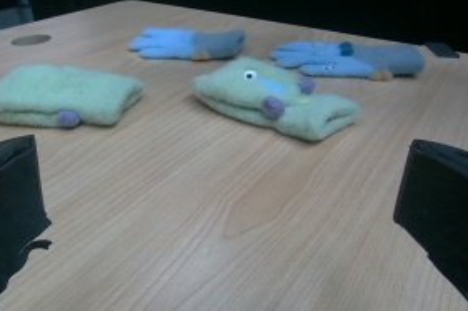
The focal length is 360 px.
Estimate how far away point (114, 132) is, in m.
0.262
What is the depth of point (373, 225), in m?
0.179
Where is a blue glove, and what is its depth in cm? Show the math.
Position in the image: (162, 42)
Edge pixels: (132, 42), (242, 45)
Size in the image = √((242 − 132)² + (45 − 42)²) = 110 px
True size ≈ 12.7 cm
Depth = focal length × true size ÷ size in the image = 360 × 12.7 ÷ 110 = 41.6 cm
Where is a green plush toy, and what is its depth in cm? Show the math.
Position in the image: (262, 93)
Edge pixels: (202, 75), (349, 123)
Size in the image = √((349 − 202)² + (123 − 75)²) = 155 px
True size ≈ 11.5 cm
Depth = focal length × true size ÷ size in the image = 360 × 11.5 ÷ 155 = 26.7 cm
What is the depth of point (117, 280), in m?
0.155
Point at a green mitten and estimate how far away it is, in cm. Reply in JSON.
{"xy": [45, 95], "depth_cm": 27.0}
